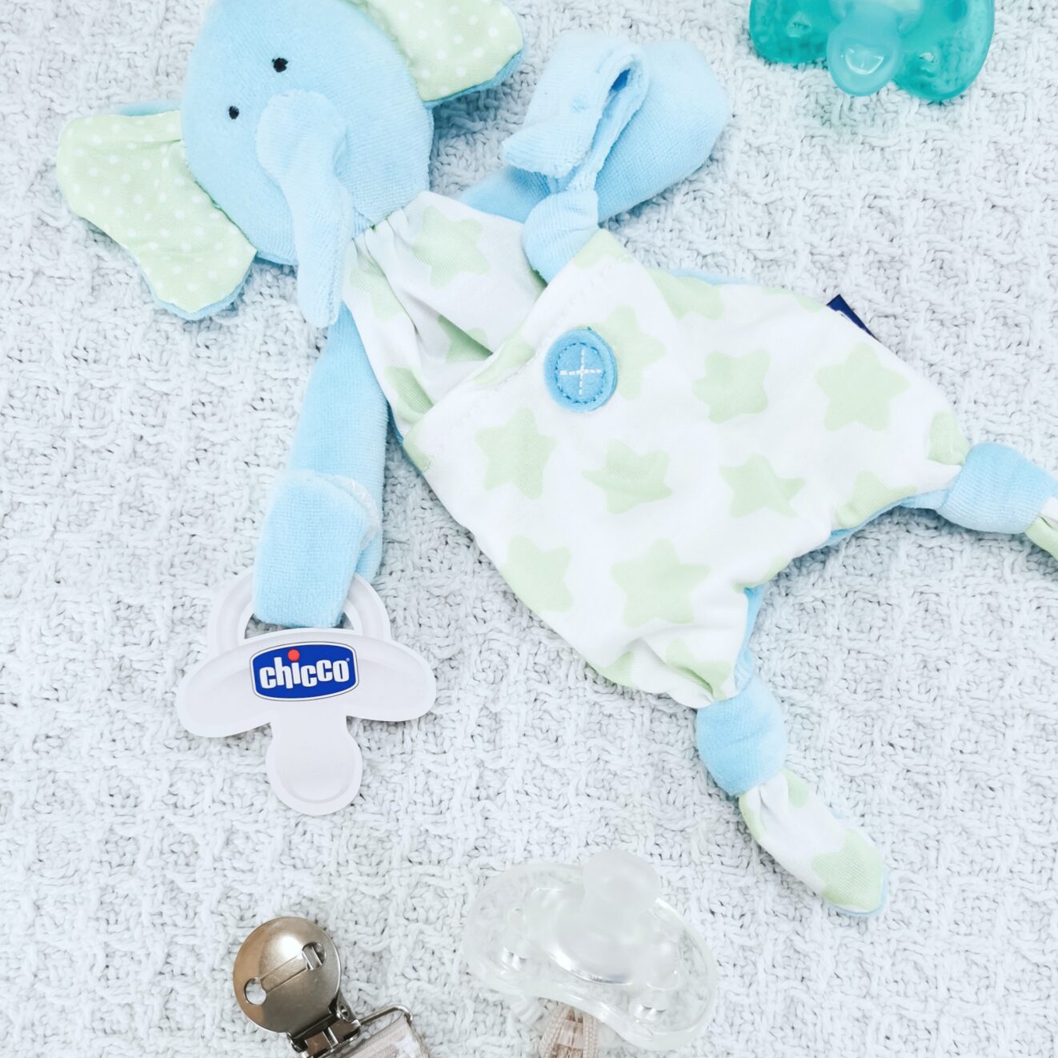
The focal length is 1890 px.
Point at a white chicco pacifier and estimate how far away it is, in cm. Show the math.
Position in the image: (303, 691)
Edge pixels: (186, 677), (428, 703)
Apparent size = √((428 − 186)² + (703 − 677)²) = 243 px
Actual size ≈ 4.5 cm
Distance = focal length × actual size / apparent size = 1890 × 4.5 / 243 = 35.0 cm
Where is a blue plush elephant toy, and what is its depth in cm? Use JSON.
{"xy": [550, 346], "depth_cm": 34.7}
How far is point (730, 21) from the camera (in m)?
0.38
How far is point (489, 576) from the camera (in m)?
0.36
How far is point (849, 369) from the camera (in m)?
0.35
